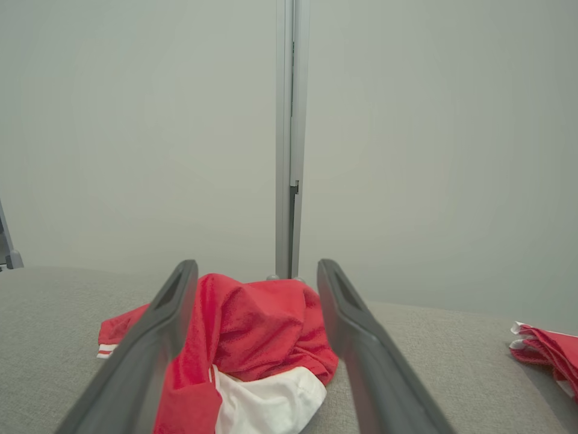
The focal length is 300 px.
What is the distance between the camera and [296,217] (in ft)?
2.574

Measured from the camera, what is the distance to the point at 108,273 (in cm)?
51.5

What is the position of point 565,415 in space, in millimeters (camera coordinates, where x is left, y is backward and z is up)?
(-241, -261, -172)

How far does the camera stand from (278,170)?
757 millimetres

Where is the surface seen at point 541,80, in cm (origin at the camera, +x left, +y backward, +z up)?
(-47.5, -62.2, 25.7)

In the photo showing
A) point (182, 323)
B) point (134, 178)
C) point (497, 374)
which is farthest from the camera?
point (134, 178)

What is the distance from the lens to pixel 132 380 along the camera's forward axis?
0.187ft

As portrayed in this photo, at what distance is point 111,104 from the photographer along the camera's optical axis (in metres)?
0.784

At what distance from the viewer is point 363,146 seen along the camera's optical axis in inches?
27.95

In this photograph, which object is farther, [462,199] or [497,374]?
[462,199]

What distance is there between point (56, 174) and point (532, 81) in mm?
1221

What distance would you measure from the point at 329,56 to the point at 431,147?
29.2cm

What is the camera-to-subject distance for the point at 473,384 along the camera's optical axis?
0.953 ft

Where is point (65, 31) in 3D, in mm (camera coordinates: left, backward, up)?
(599, -755, 503)

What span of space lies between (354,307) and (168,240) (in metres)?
0.861

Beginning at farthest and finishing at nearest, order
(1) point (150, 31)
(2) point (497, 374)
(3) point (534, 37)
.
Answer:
1. (1) point (150, 31)
2. (3) point (534, 37)
3. (2) point (497, 374)

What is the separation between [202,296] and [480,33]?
27.99 inches

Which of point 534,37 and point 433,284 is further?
point 433,284

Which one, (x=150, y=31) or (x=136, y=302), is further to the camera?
(x=150, y=31)

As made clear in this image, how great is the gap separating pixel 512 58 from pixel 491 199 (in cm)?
27.1

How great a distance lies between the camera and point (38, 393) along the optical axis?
23.2 cm

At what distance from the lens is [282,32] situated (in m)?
0.683

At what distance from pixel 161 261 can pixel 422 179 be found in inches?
29.16
